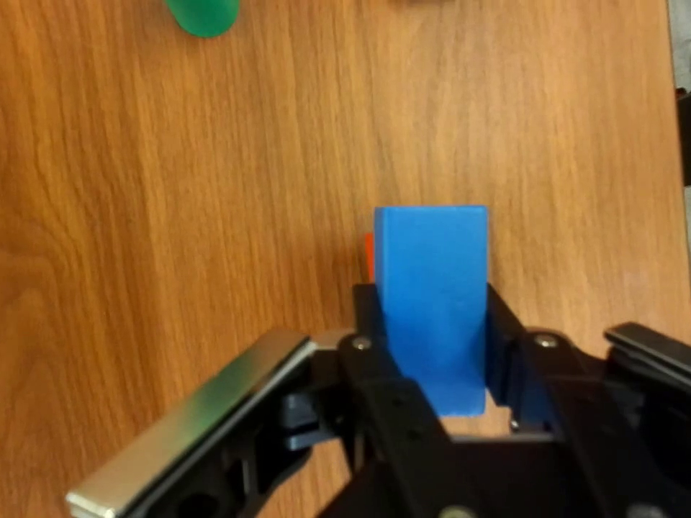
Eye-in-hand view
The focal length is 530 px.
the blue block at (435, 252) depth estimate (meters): 0.152
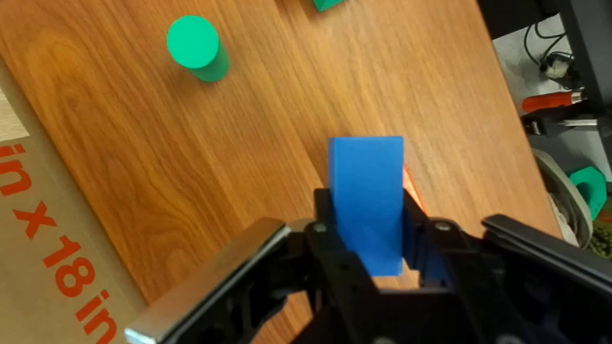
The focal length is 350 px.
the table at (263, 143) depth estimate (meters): 0.288
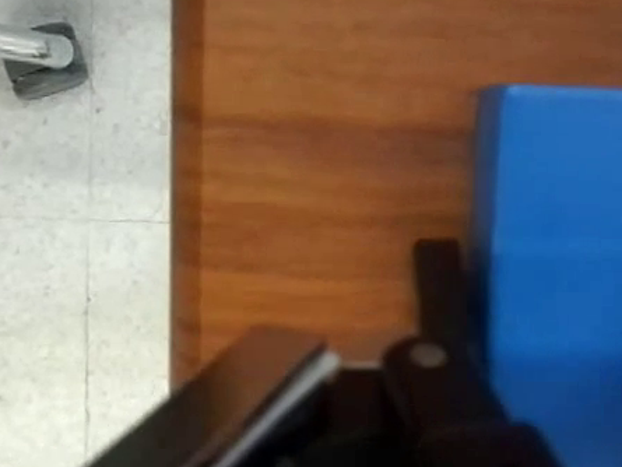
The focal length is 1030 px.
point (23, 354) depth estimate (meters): 0.953
